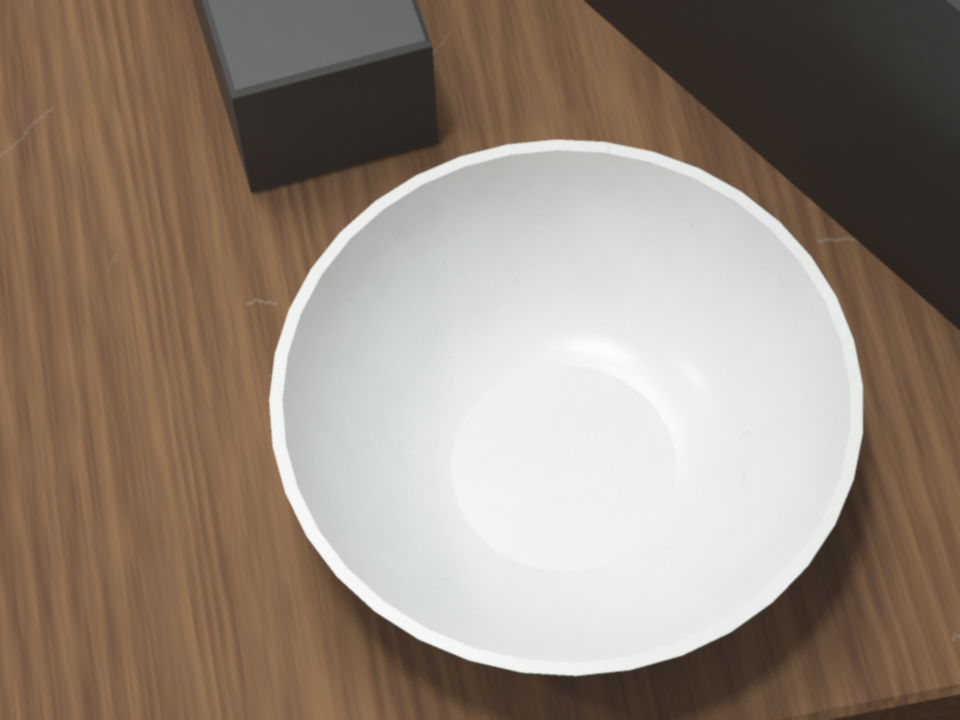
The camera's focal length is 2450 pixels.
Q: For my lab report, what is the width of the bowl, in inches? Tell me briefly.
A: About 5.6 inches across.
